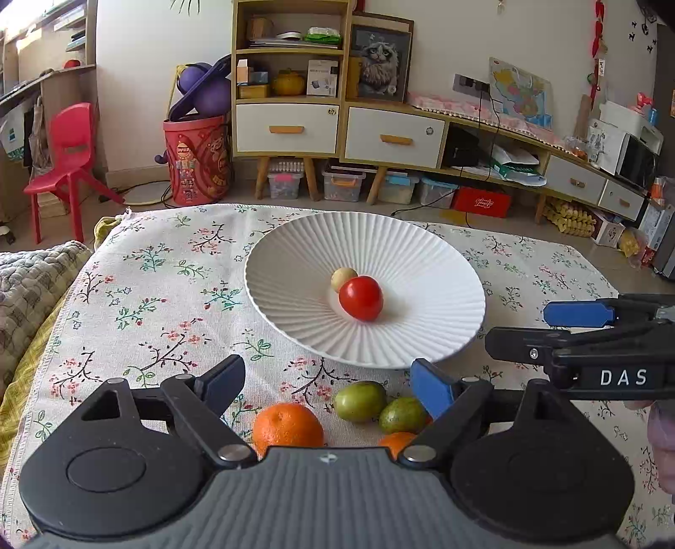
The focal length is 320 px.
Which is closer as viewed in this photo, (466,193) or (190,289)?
(190,289)

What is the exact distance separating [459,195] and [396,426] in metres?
1.251

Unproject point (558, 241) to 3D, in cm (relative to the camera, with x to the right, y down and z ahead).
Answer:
(109.3, -22.5, 119.2)

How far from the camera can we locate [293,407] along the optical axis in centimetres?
17.3

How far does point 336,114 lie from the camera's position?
3.146ft

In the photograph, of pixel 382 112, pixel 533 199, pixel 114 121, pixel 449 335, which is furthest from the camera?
pixel 533 199

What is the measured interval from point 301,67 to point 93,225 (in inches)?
40.80

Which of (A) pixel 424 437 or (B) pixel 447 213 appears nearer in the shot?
(A) pixel 424 437

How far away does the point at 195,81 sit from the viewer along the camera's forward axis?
0.861 m

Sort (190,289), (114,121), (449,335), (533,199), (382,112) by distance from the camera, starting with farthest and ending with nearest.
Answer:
(533,199), (114,121), (382,112), (190,289), (449,335)

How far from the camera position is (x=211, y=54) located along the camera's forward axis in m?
0.958

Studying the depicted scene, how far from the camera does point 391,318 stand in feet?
0.888

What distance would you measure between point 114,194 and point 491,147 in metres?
1.599

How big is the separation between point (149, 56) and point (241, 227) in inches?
50.22

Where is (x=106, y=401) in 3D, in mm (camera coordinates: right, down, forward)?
(-69, 35, 76)

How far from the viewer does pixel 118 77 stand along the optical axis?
94.6 centimetres

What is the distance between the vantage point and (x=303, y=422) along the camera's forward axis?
16.5 cm

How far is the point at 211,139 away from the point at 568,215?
5.444 ft

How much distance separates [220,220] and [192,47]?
1.155 metres

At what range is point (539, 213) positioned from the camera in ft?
4.079

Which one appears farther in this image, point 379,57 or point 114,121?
point 114,121

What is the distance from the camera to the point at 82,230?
884mm

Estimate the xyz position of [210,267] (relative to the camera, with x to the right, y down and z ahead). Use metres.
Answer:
(-0.122, -0.023, 0.311)
